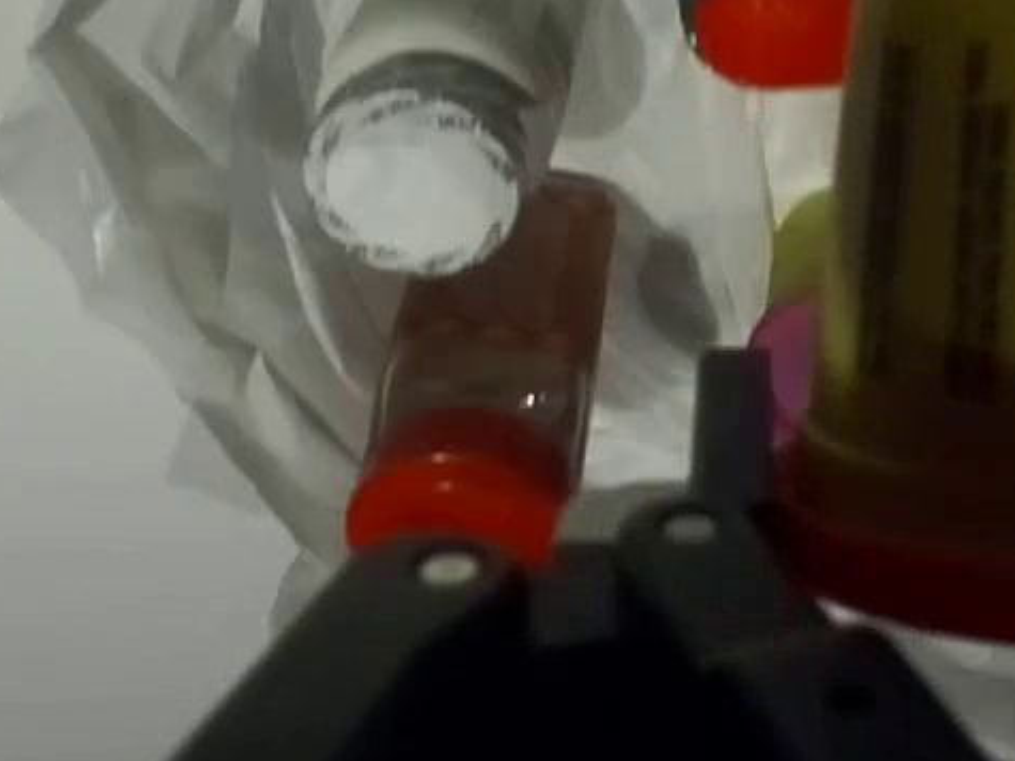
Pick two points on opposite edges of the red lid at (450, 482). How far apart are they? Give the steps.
Real size ≈ 3.8 cm
Endpoints: (364, 471), (568, 497)
Size in the image = sqrt((568 - 364)^2 + (497 - 471)^2) = 206 px
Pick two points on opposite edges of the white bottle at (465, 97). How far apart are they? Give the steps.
Real size ≈ 4.5 cm
Endpoints: (324, 62), (561, 121)
Size in the image = sqrt((561 - 324)^2 + (121 - 62)^2) = 244 px
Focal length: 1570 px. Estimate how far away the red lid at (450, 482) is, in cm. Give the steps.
Distance from the camera = focal length * real size / size in the image = 1570 * 3.8 / 206 = 29.0 cm
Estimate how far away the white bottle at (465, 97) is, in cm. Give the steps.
Distance from the camera = focal length * real size / size in the image = 1570 * 4.5 / 244 = 29.0 cm
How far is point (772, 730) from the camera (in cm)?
9.3
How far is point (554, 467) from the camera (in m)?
0.303
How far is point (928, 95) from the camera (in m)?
0.143
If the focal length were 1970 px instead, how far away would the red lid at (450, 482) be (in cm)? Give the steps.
Distance from the camera = focal length * real size / size in the image = 1970 * 3.8 / 206 = 36.3 cm
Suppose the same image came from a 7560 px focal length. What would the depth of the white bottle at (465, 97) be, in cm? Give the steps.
Distance from the camera = focal length * real size / size in the image = 7560 * 4.5 / 244 = 139.4 cm
